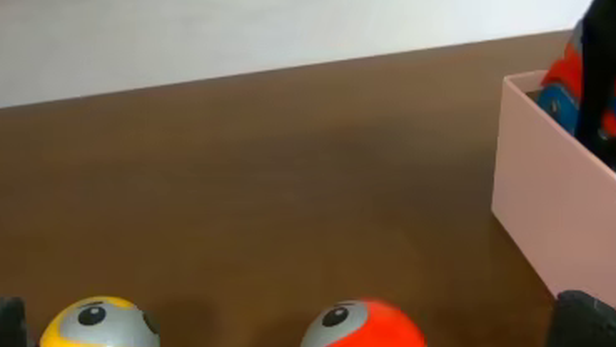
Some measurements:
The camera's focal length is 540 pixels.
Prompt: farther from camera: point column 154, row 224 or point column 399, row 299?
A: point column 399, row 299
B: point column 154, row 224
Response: B

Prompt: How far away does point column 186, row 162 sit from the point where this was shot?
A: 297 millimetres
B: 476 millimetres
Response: B

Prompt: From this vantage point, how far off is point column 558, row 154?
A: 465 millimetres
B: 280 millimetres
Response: B

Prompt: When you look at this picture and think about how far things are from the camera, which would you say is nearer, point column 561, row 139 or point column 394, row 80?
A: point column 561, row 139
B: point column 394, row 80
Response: A

